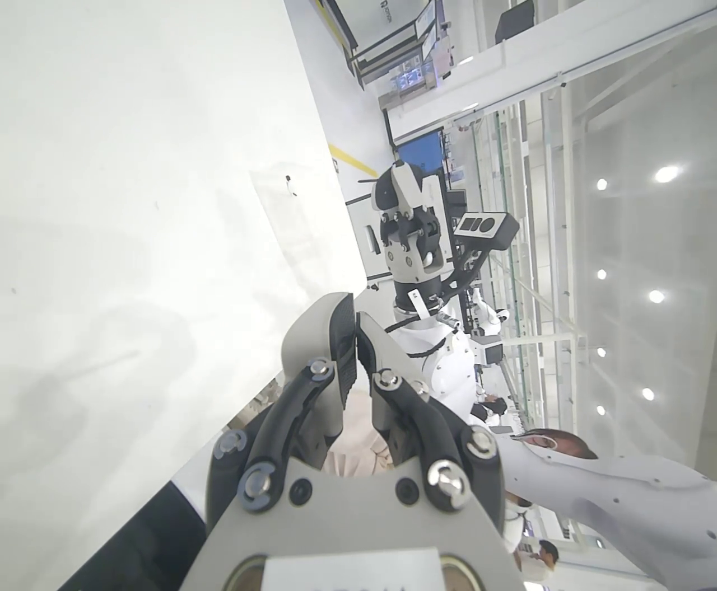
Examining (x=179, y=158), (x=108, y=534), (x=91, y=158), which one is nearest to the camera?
(x=108, y=534)

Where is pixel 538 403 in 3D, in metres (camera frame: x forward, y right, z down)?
(4.803, 3.501, 1.731)

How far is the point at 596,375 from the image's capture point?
155.55 inches

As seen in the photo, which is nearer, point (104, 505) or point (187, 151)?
point (104, 505)

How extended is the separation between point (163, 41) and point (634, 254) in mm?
4486

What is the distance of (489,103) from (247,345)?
4.486 metres

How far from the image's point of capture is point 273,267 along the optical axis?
0.300 meters

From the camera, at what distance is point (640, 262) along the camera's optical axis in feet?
9.494

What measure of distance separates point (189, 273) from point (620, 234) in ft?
15.129

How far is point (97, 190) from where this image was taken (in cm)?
15.8

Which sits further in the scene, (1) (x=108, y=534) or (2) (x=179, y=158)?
(2) (x=179, y=158)

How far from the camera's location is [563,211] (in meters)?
3.820

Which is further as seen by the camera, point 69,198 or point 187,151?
point 187,151

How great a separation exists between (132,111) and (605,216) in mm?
4766

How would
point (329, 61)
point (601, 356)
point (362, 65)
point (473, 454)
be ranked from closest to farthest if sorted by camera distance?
point (473, 454)
point (329, 61)
point (362, 65)
point (601, 356)

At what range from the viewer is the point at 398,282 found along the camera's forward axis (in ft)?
0.978

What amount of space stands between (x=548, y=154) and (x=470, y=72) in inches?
63.59

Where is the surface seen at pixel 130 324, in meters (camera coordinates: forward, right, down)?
(0.162, -0.145, 0.008)

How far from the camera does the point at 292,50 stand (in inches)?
17.13

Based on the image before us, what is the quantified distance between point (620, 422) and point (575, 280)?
219.6cm

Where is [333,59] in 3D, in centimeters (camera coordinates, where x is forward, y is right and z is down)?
(221.1, -19.1, -224.8)

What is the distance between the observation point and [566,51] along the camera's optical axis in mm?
2601

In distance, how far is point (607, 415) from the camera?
12.613ft
